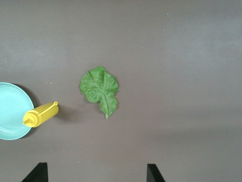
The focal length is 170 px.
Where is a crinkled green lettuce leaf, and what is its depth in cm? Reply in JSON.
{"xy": [99, 91], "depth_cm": 54.9}
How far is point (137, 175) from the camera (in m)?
0.61
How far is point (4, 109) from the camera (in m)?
0.58
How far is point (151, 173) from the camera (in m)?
0.13
